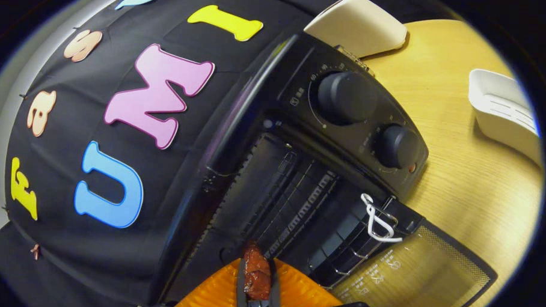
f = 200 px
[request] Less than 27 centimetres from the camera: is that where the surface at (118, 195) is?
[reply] No.
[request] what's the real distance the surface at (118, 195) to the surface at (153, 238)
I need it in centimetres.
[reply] 23.4
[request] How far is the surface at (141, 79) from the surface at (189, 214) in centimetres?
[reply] 70.9
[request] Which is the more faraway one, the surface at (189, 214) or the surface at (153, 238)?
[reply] surface at (153, 238)
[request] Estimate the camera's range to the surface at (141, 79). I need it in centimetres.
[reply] 55.1
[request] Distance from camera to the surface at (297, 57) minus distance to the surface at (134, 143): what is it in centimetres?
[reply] -46.6
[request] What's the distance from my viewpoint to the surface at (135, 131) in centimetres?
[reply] 56.6
